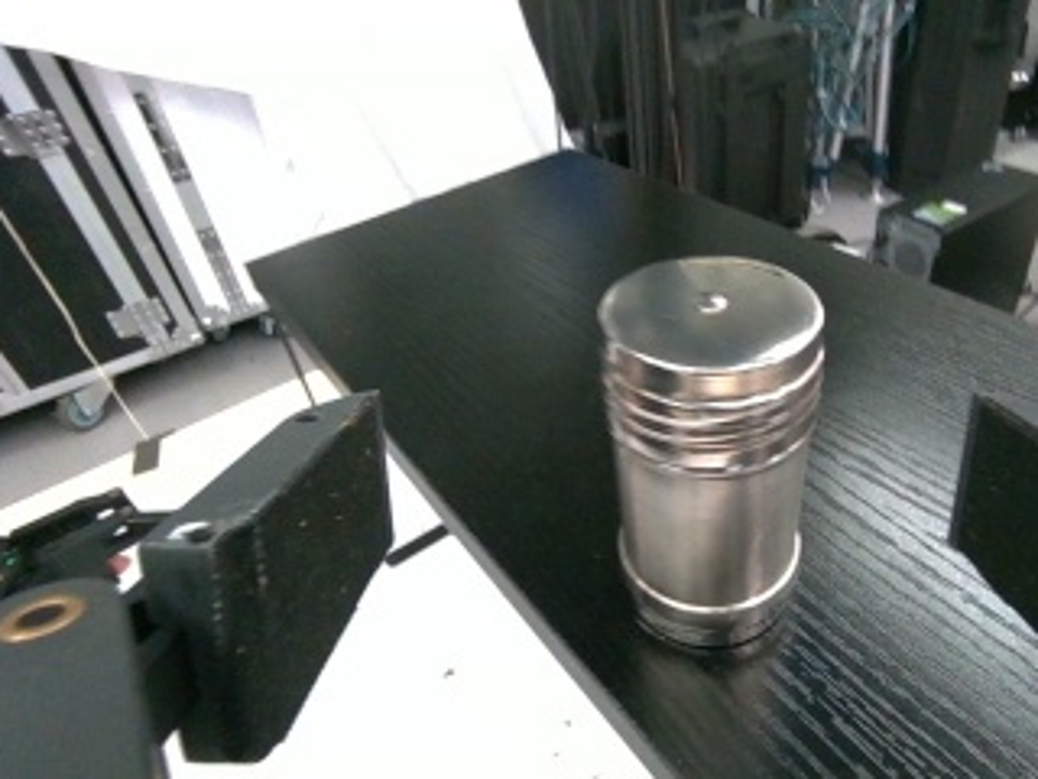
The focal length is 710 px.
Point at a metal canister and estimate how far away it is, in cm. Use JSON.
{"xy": [708, 319], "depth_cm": 12.5}
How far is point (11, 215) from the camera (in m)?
1.482
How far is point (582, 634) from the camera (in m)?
0.166
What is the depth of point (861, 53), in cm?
209.9
